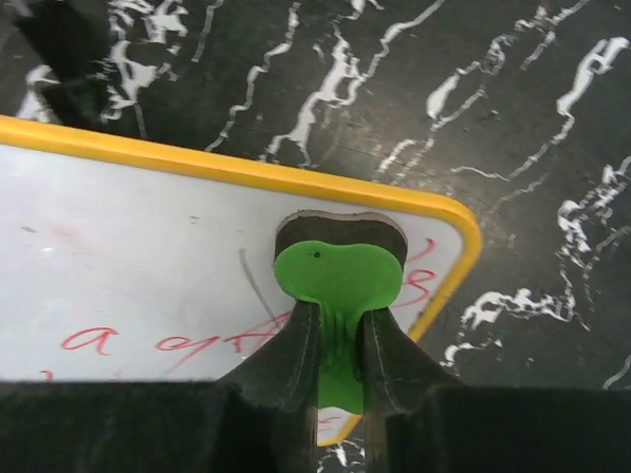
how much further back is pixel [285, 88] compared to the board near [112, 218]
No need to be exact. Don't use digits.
twelve centimetres
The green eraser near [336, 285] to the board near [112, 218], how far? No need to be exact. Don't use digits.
seven centimetres
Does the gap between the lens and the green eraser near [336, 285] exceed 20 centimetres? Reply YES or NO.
NO
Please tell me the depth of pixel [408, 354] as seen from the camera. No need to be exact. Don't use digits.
nine centimetres
